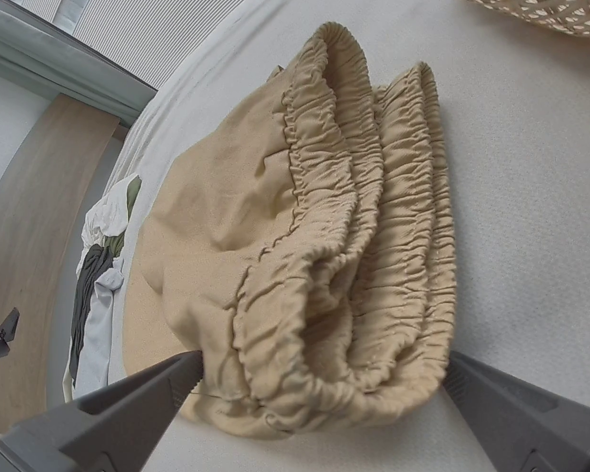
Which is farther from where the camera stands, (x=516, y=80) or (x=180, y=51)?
(x=180, y=51)

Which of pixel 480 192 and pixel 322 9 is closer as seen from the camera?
pixel 480 192

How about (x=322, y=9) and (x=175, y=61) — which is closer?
(x=322, y=9)

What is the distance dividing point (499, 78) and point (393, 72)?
0.209 ft

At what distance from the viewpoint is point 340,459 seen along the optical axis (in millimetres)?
85

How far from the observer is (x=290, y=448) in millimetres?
102

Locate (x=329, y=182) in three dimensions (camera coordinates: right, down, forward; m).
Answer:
(0.013, -0.020, 0.089)

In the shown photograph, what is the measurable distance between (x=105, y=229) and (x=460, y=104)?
2.165ft

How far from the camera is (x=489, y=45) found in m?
0.087

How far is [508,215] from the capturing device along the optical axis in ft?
0.235

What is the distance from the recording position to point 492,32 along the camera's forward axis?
0.086 meters

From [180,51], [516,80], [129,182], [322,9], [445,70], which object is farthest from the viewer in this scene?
[180,51]

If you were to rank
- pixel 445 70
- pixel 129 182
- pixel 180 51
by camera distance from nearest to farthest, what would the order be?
1. pixel 445 70
2. pixel 129 182
3. pixel 180 51

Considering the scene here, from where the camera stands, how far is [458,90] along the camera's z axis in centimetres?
9.5

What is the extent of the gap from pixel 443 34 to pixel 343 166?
12.4 cm

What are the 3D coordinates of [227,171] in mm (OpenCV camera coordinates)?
(-42, -40, 148)

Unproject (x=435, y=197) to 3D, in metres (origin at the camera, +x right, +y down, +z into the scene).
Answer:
(0.051, -0.014, 0.081)

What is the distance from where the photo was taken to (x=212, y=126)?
0.294m

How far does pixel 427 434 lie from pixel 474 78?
16.0 cm

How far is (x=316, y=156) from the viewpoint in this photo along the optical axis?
0.095 m

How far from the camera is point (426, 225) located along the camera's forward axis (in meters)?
0.076

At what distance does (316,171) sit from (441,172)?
1.94 inches

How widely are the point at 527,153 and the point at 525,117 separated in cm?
1.9
